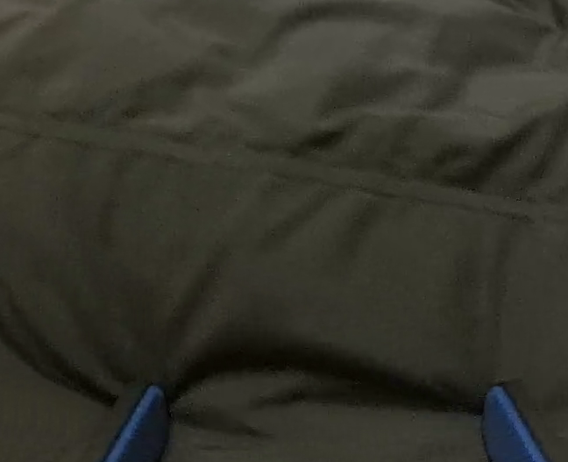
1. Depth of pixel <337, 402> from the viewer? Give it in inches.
4.3
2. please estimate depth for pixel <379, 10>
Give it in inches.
5.8
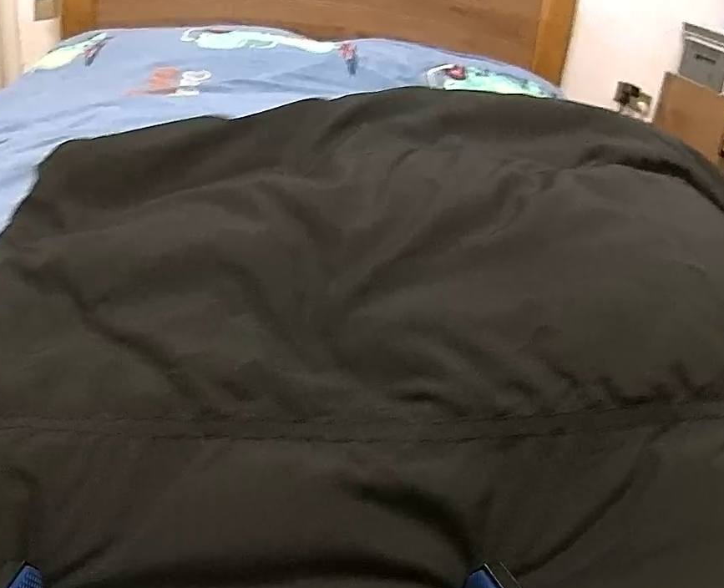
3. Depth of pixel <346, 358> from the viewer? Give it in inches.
5.3
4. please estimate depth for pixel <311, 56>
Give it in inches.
40.9
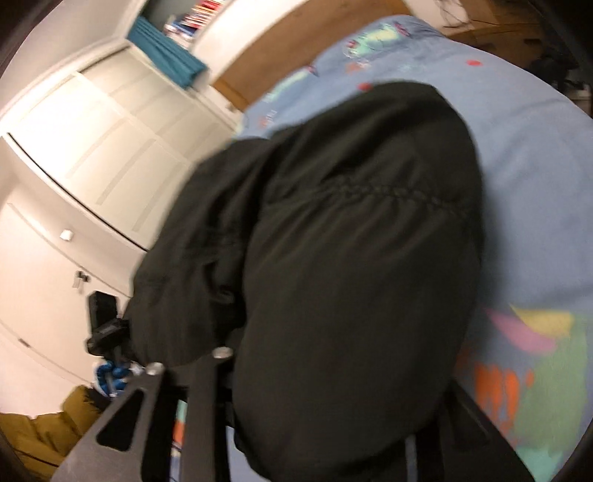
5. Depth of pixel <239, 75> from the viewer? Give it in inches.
55.9
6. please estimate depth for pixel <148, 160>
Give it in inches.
48.7
